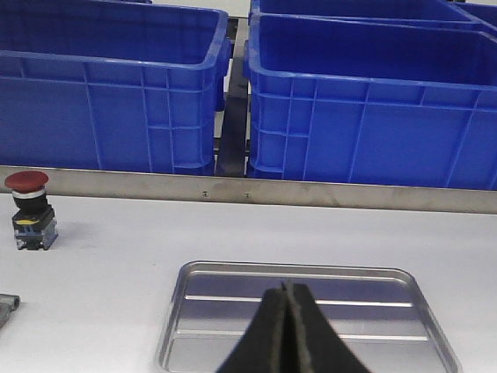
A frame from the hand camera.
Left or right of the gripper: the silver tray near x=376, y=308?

Easy: right.

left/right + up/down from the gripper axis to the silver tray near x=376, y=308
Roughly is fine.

It's 3 in right and 7 in down.

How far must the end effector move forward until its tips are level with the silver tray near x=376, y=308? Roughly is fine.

That'd be 10 in.

